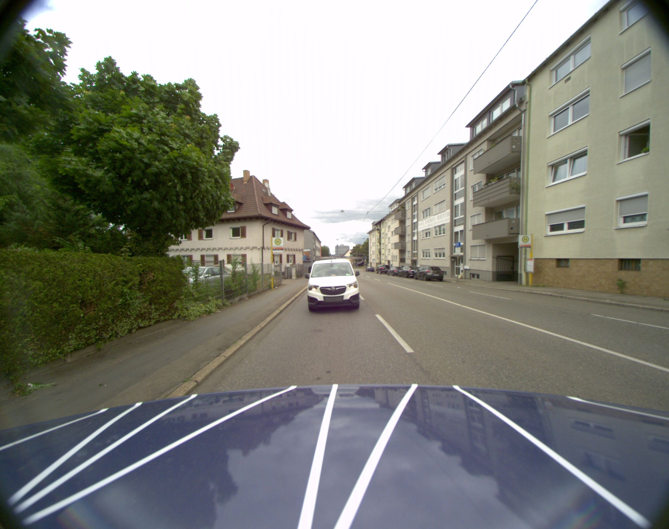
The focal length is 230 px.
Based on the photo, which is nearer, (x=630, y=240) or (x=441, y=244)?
(x=630, y=240)

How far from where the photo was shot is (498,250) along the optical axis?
1883 centimetres

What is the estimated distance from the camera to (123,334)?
439 centimetres

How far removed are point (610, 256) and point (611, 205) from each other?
2319 mm

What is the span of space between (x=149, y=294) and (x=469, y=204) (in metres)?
24.7

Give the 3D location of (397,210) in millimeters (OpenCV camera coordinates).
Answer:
(11927, -11064, 45816)

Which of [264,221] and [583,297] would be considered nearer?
[583,297]

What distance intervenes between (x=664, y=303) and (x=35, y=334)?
1711cm

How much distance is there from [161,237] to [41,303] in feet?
9.06

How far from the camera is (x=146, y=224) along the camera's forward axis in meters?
4.83

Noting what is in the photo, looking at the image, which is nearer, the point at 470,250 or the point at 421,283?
the point at 421,283

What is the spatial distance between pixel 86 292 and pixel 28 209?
590cm

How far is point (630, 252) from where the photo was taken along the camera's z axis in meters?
10.1

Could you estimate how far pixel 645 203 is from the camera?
9721 millimetres

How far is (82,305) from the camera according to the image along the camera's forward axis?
356cm

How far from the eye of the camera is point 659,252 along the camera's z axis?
9.23 m

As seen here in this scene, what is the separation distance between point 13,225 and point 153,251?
3048mm

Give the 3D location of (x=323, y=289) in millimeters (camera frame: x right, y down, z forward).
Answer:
(-410, 708, 7532)

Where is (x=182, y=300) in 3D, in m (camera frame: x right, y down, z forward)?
(-3.96, 0.86, 6.05)

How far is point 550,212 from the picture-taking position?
1382 cm

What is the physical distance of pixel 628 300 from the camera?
9.65m

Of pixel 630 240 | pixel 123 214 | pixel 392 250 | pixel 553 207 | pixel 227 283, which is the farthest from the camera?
pixel 392 250

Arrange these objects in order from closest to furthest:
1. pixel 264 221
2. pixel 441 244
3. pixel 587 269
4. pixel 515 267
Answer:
pixel 587 269
pixel 515 267
pixel 264 221
pixel 441 244
